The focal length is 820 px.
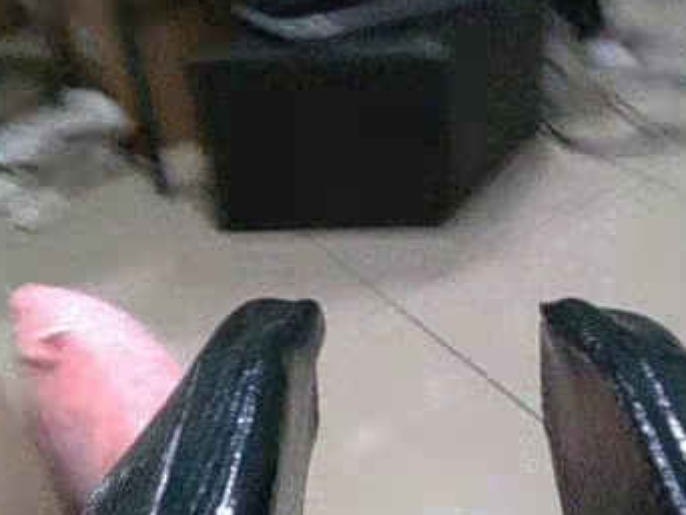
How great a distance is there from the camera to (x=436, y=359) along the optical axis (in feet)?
3.33

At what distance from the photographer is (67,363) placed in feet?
1.87

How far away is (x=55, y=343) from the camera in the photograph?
59.2 centimetres

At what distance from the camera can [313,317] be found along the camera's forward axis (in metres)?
0.10

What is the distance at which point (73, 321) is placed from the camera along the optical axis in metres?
0.61

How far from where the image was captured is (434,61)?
1.08 m

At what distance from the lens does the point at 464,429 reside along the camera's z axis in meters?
0.92

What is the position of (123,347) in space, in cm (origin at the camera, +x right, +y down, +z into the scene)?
(-15.4, 6.4, 58.2)

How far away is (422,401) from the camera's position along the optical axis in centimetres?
96.0

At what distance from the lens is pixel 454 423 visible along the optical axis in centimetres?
93.2

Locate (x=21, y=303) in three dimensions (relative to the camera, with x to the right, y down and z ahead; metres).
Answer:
(-0.252, 0.036, 0.648)

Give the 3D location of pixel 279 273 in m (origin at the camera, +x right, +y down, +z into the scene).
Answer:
(-0.089, 0.024, 1.179)
